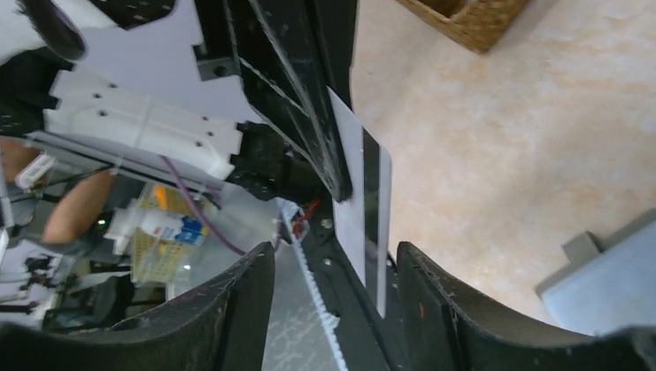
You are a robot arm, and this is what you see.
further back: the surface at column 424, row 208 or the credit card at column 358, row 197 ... surface at column 424, row 208
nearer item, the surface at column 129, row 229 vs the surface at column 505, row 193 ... surface at column 505, row 193
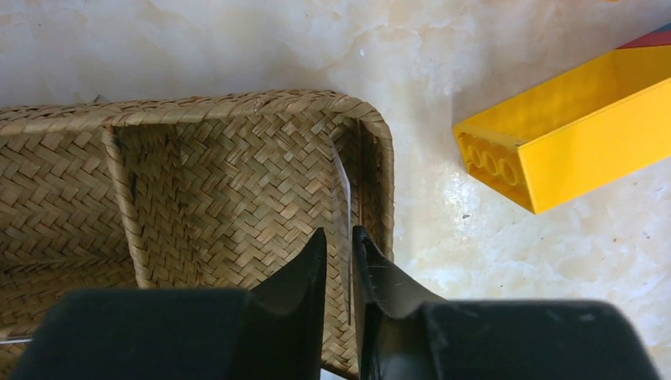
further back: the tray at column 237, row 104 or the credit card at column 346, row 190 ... credit card
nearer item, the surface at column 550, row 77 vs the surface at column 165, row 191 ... surface at column 165, row 191
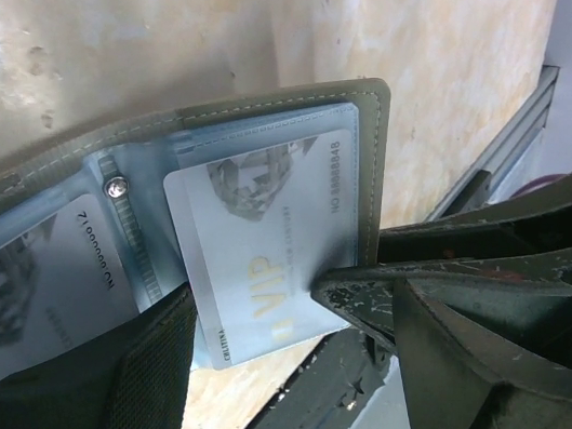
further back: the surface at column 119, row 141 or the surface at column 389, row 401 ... surface at column 389, row 401
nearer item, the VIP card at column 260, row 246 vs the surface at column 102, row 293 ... surface at column 102, row 293
